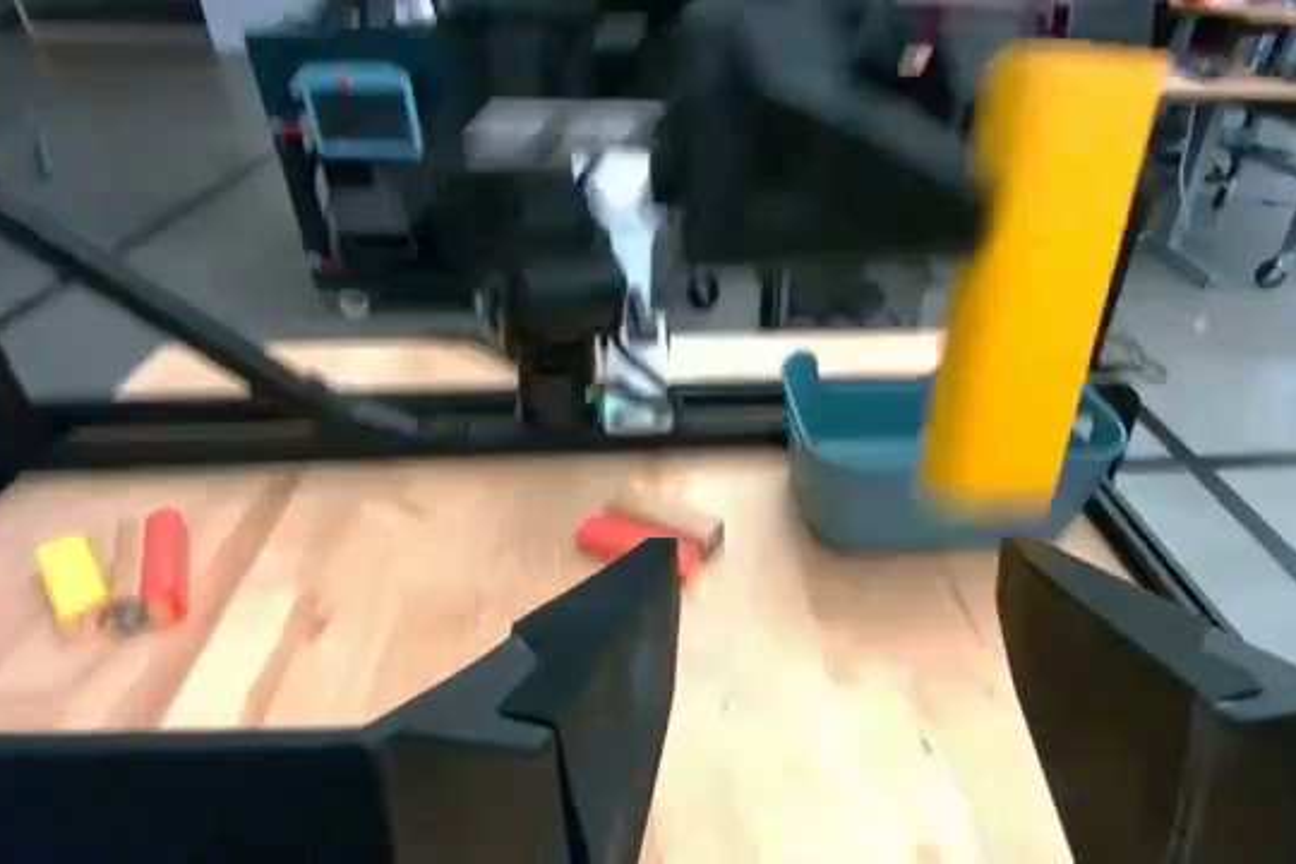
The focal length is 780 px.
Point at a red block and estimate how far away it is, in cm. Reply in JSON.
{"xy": [164, 536], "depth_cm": 44.5}
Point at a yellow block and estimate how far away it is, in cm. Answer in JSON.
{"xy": [1071, 99], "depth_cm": 11.4}
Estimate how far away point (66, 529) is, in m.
0.480
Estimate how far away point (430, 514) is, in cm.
50.8
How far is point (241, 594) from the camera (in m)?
0.443
